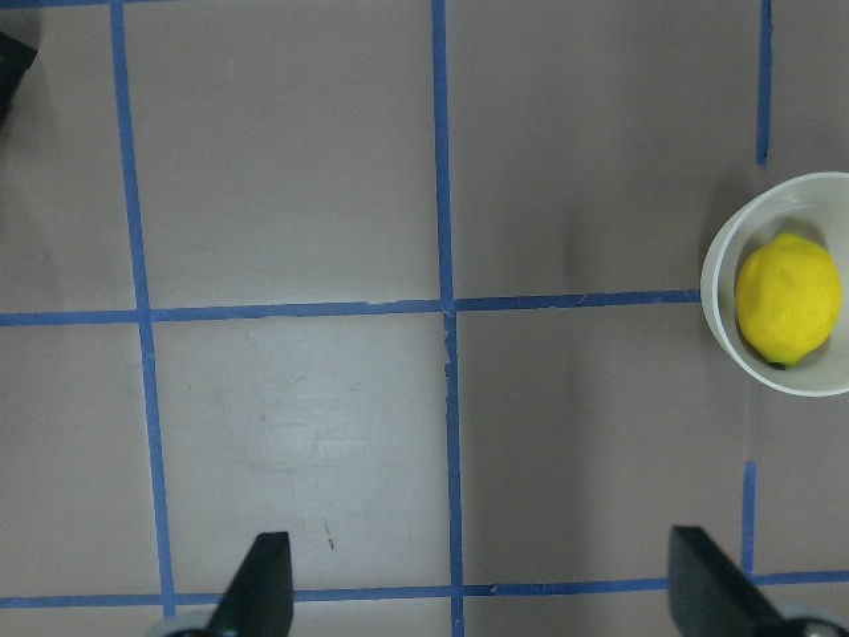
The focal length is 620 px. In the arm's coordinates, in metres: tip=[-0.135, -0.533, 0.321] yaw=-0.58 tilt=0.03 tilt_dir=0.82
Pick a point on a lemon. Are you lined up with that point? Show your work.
Lemon: pixel (788, 299)
Going straight down, the gripper lands at: (444, 360)
Gap right in the image: about 0.236 m
Gap up in the image: about 0.047 m
Image right, in the arm's axes = (cos(yaw), sin(yaw)) = (cos(-0.58), sin(-0.58)) = (0.836, -0.548)
Image up, in the arm's axes = (-sin(yaw), cos(yaw)) = (0.548, 0.836)
Move = gap right * image right + gap up * image up = 0.236 * (0.836, -0.548) + 0.047 * (0.548, 0.836) = (0.223, -0.090) m
Goal = tip + move = (-0.135, -0.533) + (0.223, -0.090) = (0.088, -0.623) m
Distance to move = sqrt(0.223^2 + (-0.090)^2) = 0.240 m
Lined up (within 0.02 m)? 0.240 >= 0.02, so no
